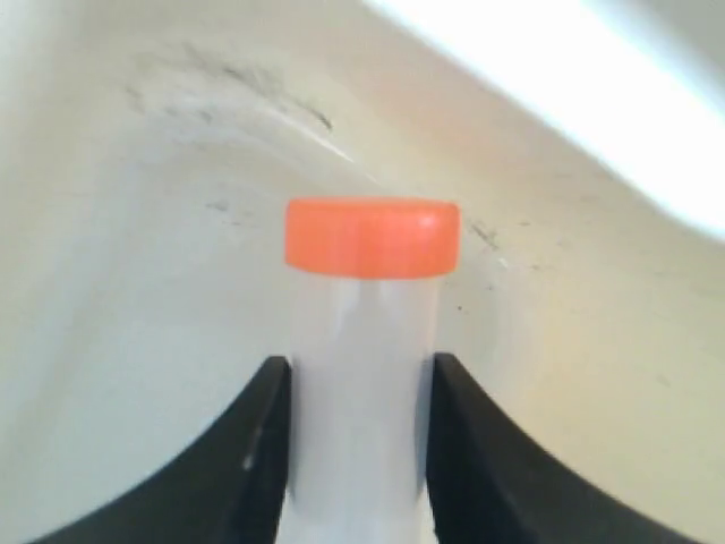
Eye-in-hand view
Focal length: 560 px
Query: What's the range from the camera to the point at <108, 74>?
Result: 16 centimetres
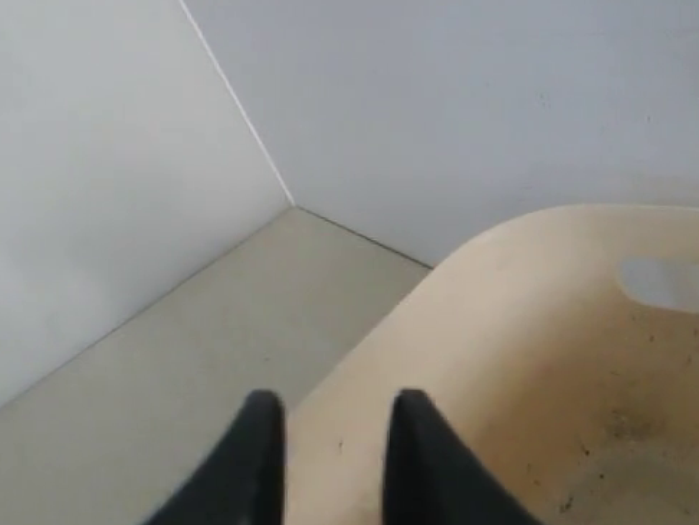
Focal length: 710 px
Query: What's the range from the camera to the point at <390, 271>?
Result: 62 centimetres
